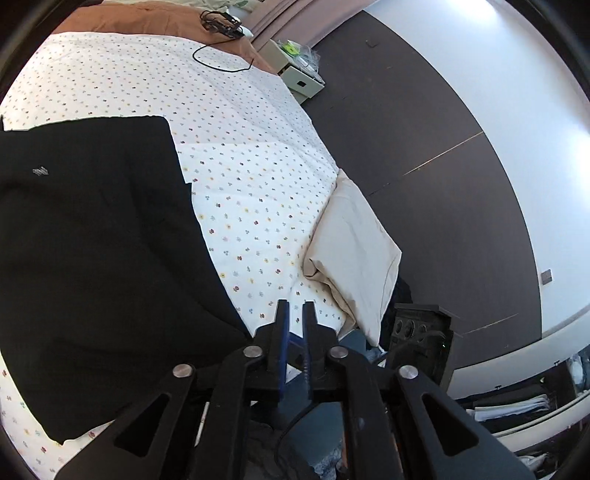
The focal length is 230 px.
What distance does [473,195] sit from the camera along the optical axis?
981 millimetres

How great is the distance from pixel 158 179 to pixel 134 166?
37mm

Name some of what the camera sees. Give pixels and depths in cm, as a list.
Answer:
- beige pillow [354, 251]: 47.6 cm
- nightstand [301, 78]: 115.8 cm

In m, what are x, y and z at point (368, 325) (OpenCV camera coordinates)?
(0.159, 0.159, 0.446)

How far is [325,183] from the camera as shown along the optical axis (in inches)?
22.83

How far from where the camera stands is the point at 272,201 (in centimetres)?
40.2

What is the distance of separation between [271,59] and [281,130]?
3.219 feet

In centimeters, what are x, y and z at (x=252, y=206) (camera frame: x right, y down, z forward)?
(-6.6, -7.0, 36.3)

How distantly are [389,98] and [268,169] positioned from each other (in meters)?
1.233

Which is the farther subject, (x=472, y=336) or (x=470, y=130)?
(x=472, y=336)

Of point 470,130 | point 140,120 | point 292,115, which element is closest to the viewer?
point 140,120

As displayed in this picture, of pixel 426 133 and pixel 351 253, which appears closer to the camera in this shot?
pixel 351 253

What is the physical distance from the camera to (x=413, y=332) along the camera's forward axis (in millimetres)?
142

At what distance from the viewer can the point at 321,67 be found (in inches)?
49.49

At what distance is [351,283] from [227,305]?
0.266 m

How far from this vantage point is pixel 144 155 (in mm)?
218

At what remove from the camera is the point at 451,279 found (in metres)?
1.167

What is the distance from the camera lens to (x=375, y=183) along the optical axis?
1.323 m
